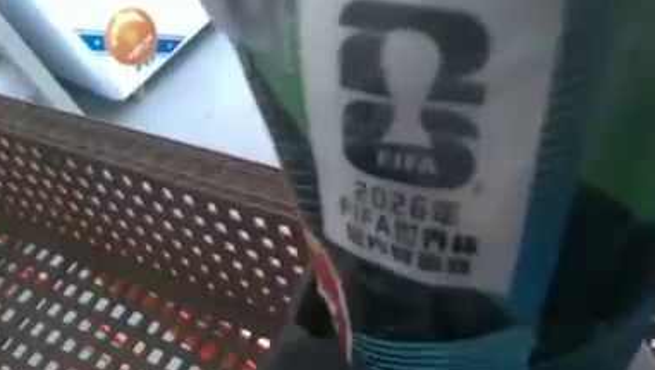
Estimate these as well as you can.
**Question:** How far does the point at (157, 333) sit from the point at (23, 279), in centimetres?
**Answer:** 9.5

**Question:** How far does the point at (165, 295) sit from the point at (121, 283), in centimetres?
**Answer:** 3.1

**Question:** How far does the point at (277, 240) sit from the point at (231, 334), in centimetres?
**Answer:** 7.8

**Question:** What's the range from the camera to the point at (157, 333), in centimetres?
**Answer:** 28.7

**Question:** Need depth of the point at (231, 334) from the camera. Use centimetres.
**Answer:** 27.7

**Question:** Need to know the nearer one: the point at (165, 295) or the point at (277, 240).
**Answer:** point at (277, 240)

